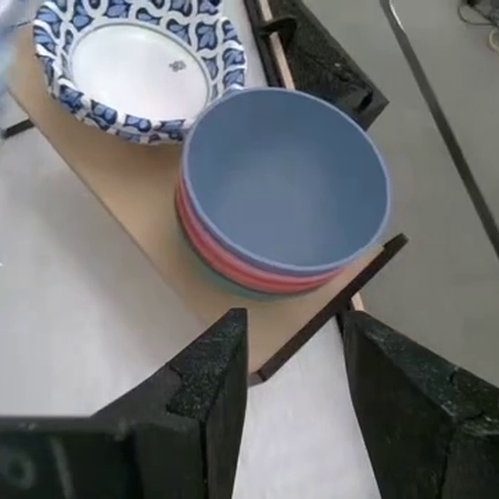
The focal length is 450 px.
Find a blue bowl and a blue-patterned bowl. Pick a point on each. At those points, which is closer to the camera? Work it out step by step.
Blue bowl: at (286, 178), depth ≈ 36.3 cm
Blue-patterned bowl: at (142, 57), depth ≈ 43.6 cm
Depths: 36.3 < 43.6
Closer: blue bowl
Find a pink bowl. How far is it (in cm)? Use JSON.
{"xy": [258, 279], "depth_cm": 30.0}
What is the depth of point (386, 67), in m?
2.175
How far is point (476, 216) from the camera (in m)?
1.945
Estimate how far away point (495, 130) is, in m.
2.235
